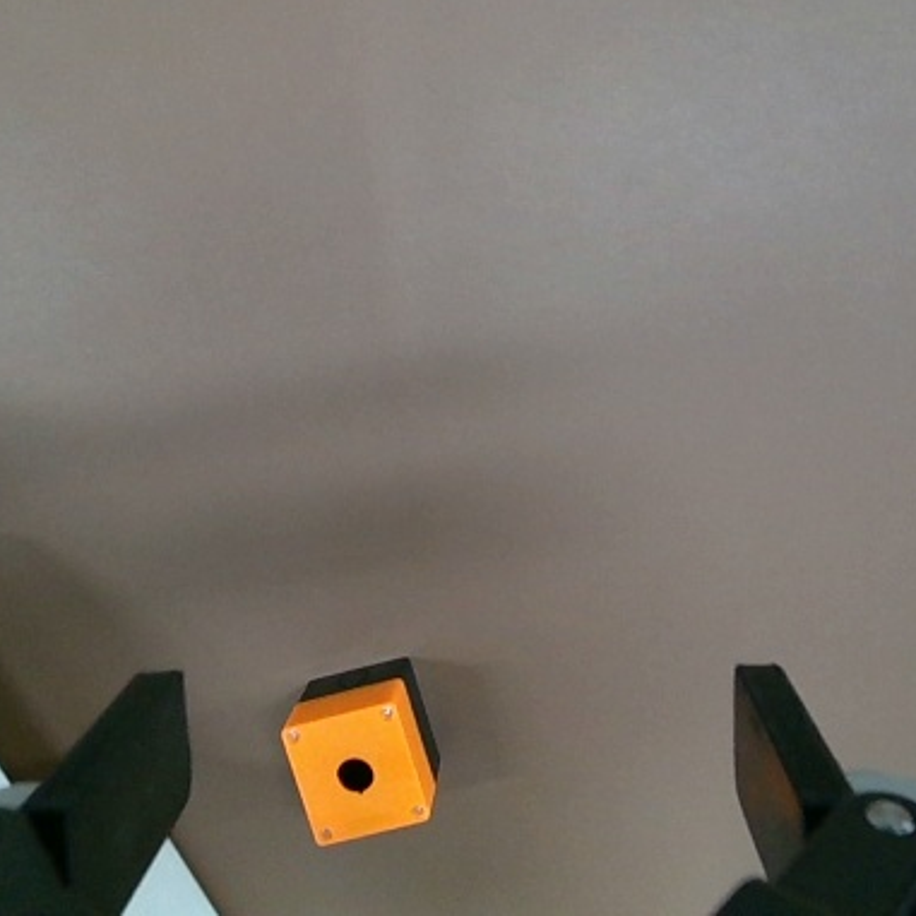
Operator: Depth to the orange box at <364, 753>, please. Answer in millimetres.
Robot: 553 mm
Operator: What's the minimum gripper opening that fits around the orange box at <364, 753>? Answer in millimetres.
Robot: 87 mm
